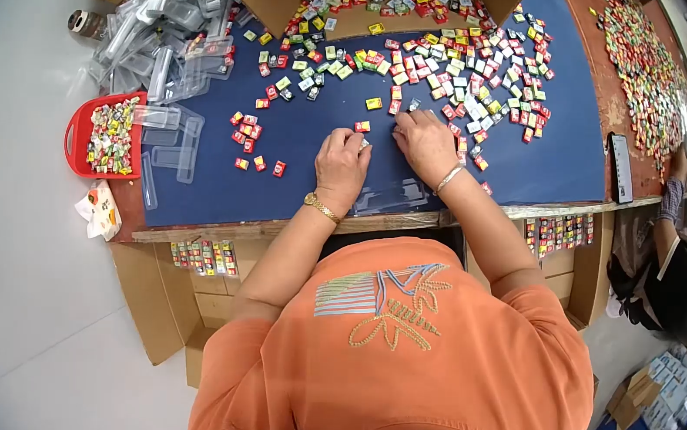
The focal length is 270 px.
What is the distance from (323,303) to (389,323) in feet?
0.219

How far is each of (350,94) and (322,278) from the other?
1.027ft

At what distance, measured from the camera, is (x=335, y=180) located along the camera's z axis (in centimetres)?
39.7

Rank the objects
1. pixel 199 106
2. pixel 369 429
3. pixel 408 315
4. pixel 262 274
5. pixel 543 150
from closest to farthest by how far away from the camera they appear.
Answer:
pixel 369 429 < pixel 408 315 < pixel 262 274 < pixel 543 150 < pixel 199 106

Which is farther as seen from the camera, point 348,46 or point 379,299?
point 348,46

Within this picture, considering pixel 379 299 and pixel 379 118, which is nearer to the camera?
pixel 379 299

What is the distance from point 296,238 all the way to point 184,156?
12.85 inches

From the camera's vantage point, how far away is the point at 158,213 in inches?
20.55

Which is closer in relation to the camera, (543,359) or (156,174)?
(543,359)

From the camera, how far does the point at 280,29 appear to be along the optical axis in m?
0.421

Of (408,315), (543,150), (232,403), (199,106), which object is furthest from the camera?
(199,106)

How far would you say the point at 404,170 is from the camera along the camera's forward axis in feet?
1.544

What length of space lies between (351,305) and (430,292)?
77 mm

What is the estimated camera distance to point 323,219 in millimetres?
398

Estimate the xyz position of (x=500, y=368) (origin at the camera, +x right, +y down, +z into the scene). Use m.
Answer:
(0.132, 0.127, 0.168)

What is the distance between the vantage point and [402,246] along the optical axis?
384mm

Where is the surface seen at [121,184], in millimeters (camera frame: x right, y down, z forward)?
(-579, -80, 521)

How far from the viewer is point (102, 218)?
1.620 ft

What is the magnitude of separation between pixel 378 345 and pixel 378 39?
0.482 m

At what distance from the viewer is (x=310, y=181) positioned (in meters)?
0.477

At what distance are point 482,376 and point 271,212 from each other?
0.438m

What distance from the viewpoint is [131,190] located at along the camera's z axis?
0.524 meters

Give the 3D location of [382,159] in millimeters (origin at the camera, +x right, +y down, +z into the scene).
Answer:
(69, -97, 462)
